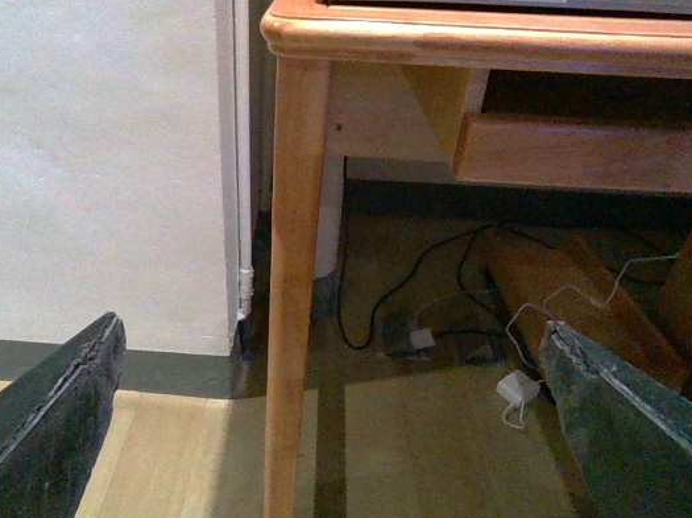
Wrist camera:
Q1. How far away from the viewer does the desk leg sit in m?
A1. about 0.363 metres

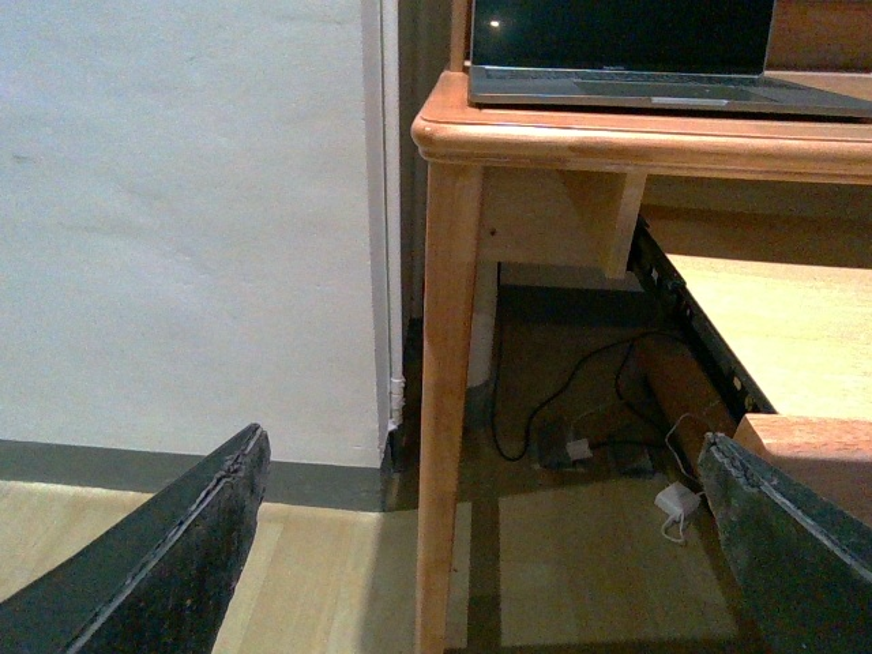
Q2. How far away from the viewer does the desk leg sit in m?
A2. about 0.365 metres

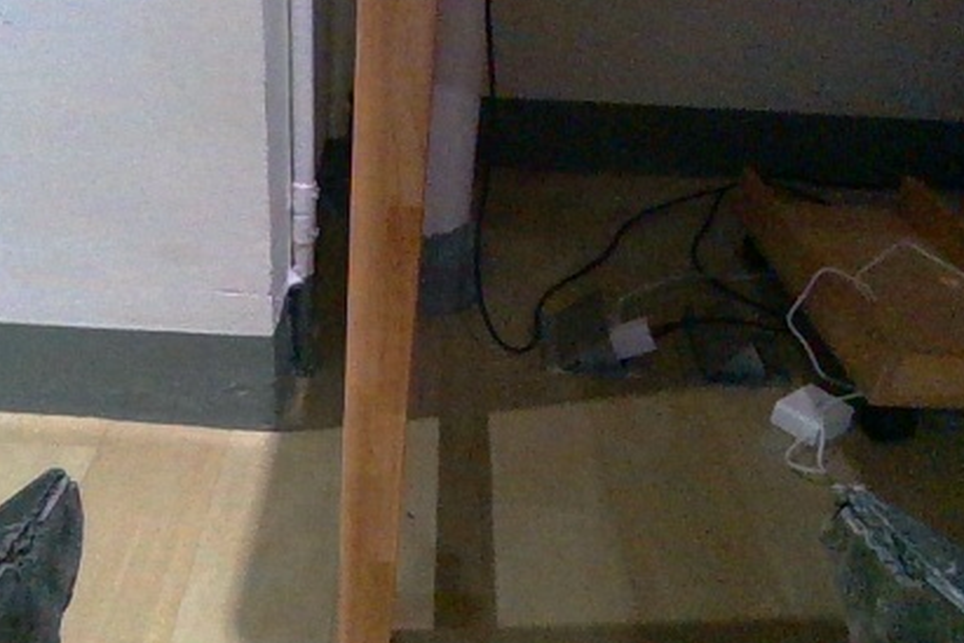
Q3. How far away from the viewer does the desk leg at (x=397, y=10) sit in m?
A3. about 0.423 metres

